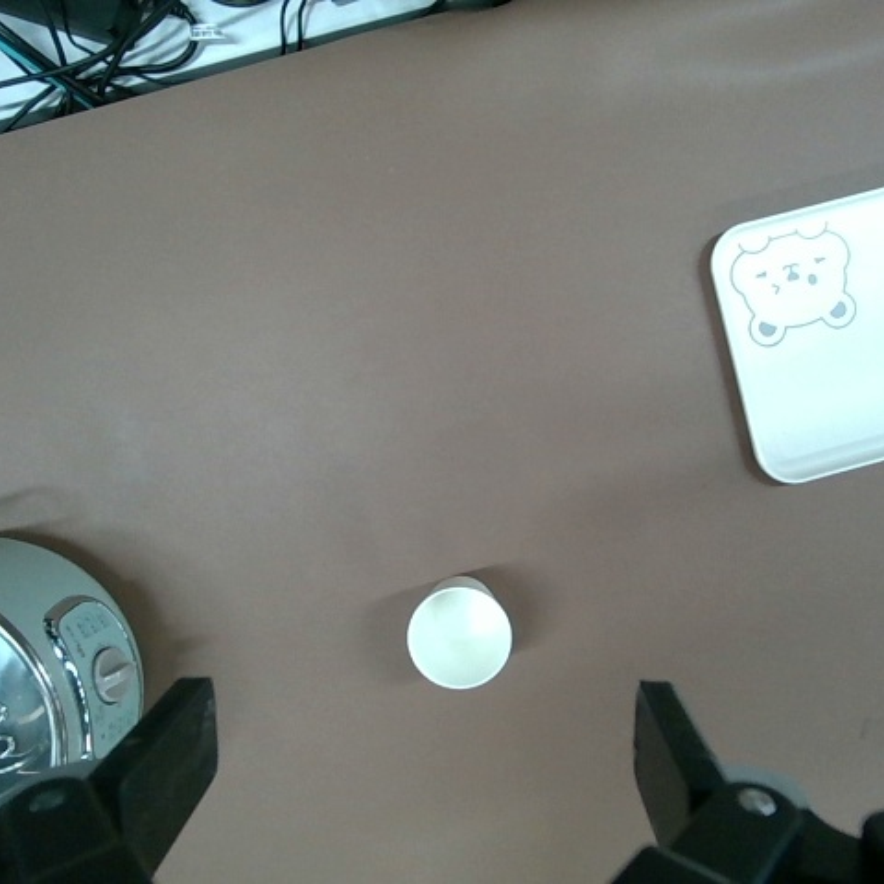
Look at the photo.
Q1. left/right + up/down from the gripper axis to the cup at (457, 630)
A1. Right: 0.001 metres, down: 0.103 metres.

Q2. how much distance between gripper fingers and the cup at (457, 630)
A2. 0.372 metres.

